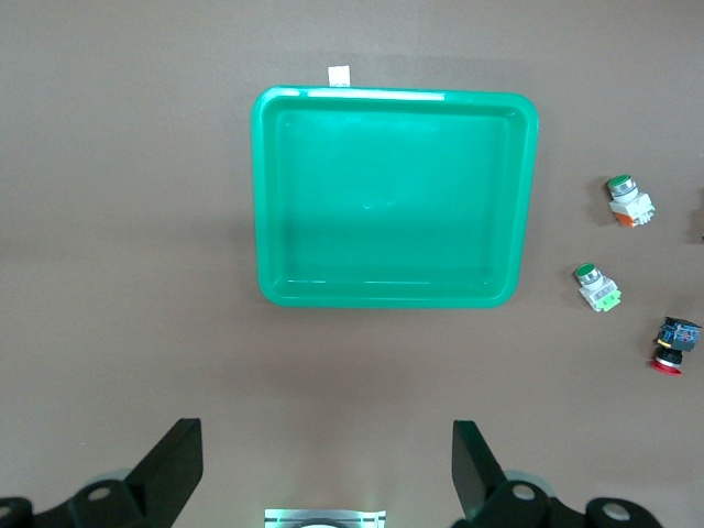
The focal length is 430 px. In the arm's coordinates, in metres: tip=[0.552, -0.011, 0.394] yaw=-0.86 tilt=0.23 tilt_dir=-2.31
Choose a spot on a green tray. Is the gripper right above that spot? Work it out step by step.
Green tray: at (397, 198)
Going straight down, the gripper lands at: (337, 218)
Offset right in the picture ≈ 0.077 m
Offset up in the picture ≈ 0.023 m
Picture right, in the arm's axes = (cos(yaw), sin(yaw)) = (cos(-0.86), sin(-0.86)) = (0.652, -0.758)
Picture up, in the arm's axes = (-sin(yaw), cos(yaw)) = (0.758, 0.652)
Move = offset right × picture right + offset up × picture up = 0.077 × (0.652, -0.758) + 0.023 × (0.758, 0.652) = (0.068, -0.043) m
Goal = tip + move = (0.552, -0.011) + (0.068, -0.043) = (0.620, -0.054) m
Distance to move = √(0.068² + (-0.043)²) = 0.080 m
Lined up (within 0.02 m)? 0.080 ≥ 0.02, so no
